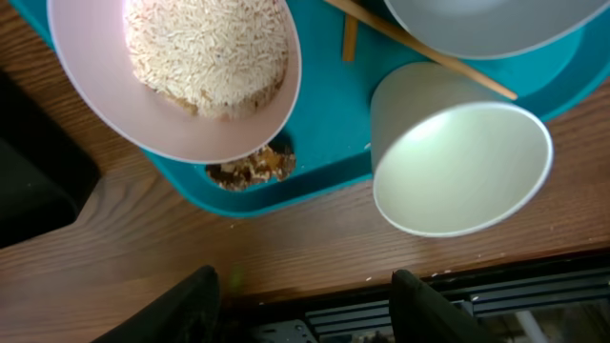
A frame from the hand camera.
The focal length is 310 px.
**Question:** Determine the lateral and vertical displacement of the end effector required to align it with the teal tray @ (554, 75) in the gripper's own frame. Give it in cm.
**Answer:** right: 15.7 cm and up: 4.2 cm

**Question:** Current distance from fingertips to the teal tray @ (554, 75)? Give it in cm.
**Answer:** 20.9 cm

